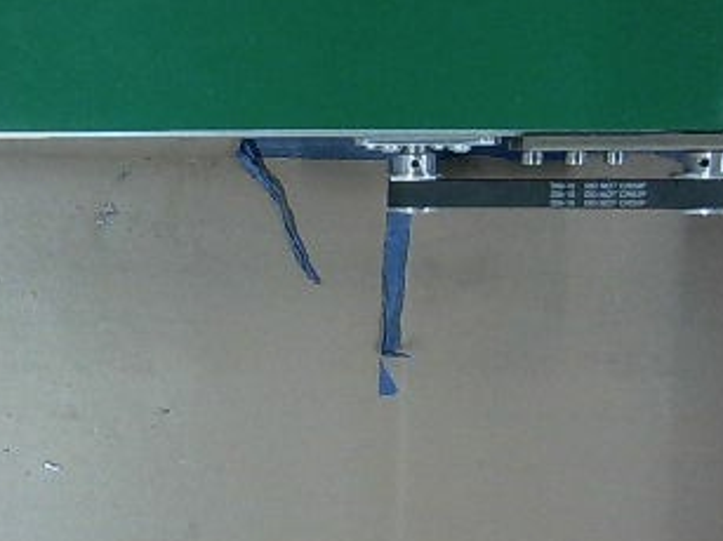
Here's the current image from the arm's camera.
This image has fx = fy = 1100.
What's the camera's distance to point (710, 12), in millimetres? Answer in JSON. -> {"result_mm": 379}
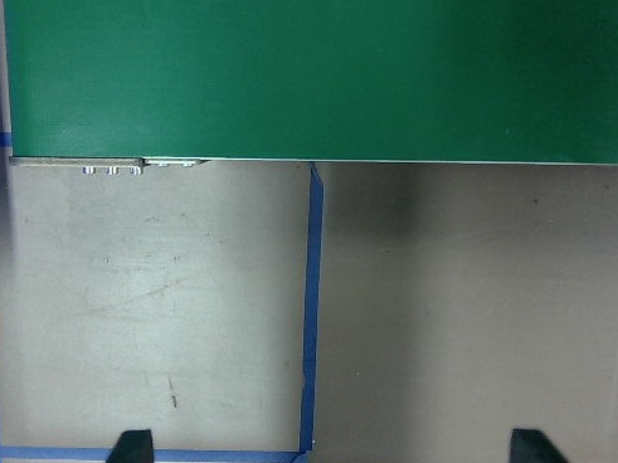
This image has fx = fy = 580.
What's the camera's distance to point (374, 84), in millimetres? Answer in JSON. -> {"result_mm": 344}
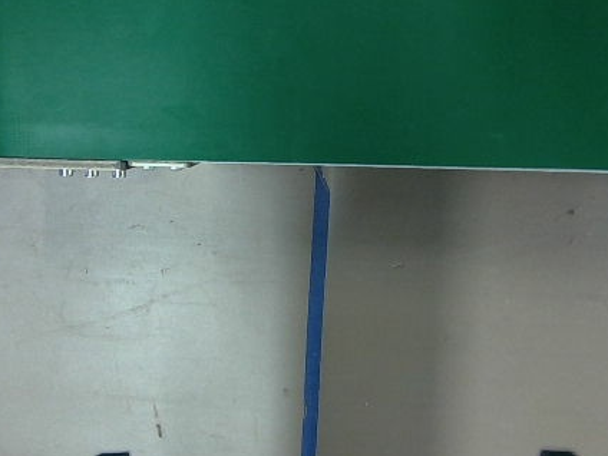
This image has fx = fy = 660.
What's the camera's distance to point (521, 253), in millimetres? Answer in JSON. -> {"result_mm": 436}
